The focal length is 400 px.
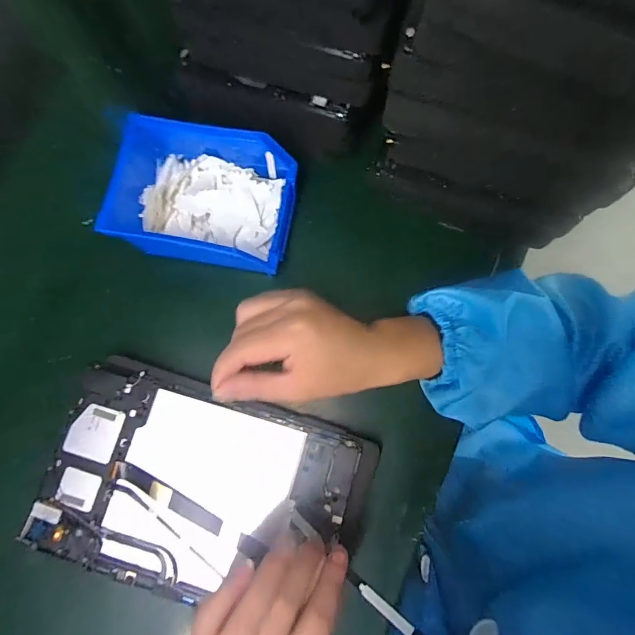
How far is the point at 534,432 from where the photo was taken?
0.515 m

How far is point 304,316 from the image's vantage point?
0.253 meters

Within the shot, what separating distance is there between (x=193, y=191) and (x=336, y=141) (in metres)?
0.135

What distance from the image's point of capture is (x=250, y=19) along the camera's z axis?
0.283m

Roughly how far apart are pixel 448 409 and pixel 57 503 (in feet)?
1.067

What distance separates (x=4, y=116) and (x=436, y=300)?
69.4 centimetres

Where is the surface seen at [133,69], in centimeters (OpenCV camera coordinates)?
(-13.6, -18.4, 29.6)

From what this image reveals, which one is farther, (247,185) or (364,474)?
(247,185)

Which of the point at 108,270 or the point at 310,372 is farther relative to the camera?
the point at 108,270

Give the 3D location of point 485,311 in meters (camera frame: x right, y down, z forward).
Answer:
(0.123, -0.004, 0.290)

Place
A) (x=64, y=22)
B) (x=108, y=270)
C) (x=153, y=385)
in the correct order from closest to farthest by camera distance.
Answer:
(x=64, y=22) < (x=153, y=385) < (x=108, y=270)

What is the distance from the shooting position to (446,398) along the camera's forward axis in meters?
0.316

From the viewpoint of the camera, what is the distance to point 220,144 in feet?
1.146

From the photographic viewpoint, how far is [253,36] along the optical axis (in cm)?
29.2

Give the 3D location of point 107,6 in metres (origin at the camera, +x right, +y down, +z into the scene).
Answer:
(-0.139, -0.206, 0.264)

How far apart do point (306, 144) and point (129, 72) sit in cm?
14.4

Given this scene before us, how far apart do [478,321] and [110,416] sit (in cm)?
30.4

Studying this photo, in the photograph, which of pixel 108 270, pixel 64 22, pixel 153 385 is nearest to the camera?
pixel 64 22

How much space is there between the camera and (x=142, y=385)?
34.0cm

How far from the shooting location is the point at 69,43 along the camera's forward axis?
0.272 meters

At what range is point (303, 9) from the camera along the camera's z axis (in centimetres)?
27.5

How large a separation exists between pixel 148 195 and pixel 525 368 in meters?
0.341
